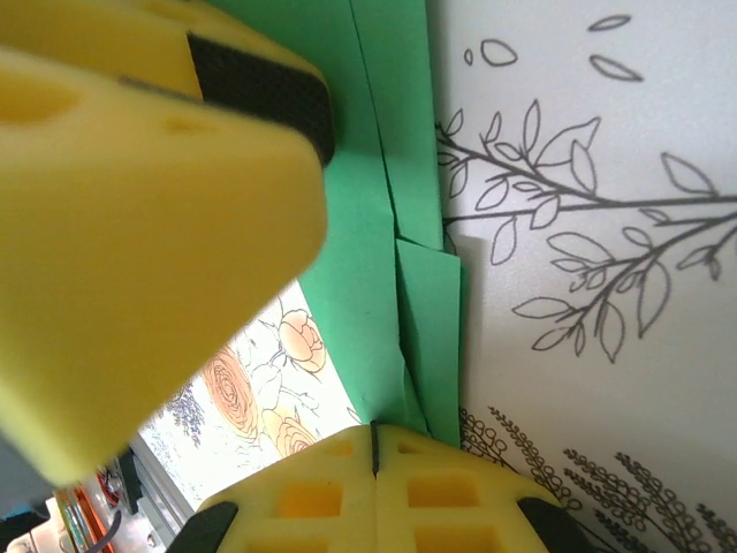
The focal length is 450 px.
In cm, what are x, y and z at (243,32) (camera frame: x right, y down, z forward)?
(-2.1, -3.9, 7.2)

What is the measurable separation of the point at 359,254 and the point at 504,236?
2.7 centimetres

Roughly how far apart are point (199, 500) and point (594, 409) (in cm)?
22.0

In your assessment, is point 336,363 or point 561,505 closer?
point 561,505

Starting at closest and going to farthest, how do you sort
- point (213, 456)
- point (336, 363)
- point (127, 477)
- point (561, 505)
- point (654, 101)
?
point (654, 101) < point (561, 505) < point (336, 363) < point (213, 456) < point (127, 477)

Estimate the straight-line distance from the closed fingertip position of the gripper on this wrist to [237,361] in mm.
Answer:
62

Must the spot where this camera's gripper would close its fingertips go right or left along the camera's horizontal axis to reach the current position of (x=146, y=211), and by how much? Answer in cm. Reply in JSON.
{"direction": "left", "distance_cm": 2.0}

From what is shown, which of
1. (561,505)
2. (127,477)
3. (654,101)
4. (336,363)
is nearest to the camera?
(654,101)

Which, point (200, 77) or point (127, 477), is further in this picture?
point (127, 477)

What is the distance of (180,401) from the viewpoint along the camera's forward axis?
0.196 meters

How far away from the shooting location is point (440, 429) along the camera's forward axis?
0.079m

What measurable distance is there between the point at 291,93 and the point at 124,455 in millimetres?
346

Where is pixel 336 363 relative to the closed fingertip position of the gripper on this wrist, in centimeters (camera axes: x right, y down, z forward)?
(-0.9, -1.7, 0.1)

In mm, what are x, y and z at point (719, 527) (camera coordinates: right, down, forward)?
(40, 29, 52)

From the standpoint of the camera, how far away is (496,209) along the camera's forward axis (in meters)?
0.061

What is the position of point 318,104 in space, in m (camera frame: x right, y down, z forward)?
(-0.008, -0.027, 0.070)

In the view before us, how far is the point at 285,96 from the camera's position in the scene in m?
0.067

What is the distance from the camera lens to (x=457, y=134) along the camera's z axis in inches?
2.44

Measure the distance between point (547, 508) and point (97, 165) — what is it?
65 mm

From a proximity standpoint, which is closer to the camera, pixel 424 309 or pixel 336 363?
pixel 424 309

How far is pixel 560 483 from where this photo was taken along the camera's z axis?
0.216 ft

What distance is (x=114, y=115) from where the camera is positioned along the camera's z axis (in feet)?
0.127

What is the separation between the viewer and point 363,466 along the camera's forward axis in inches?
2.85

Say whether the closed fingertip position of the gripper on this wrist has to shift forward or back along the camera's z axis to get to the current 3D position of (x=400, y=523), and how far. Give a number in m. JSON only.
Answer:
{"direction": "back", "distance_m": 0.036}

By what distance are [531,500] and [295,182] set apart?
53 millimetres

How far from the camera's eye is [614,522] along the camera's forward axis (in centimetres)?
6.1
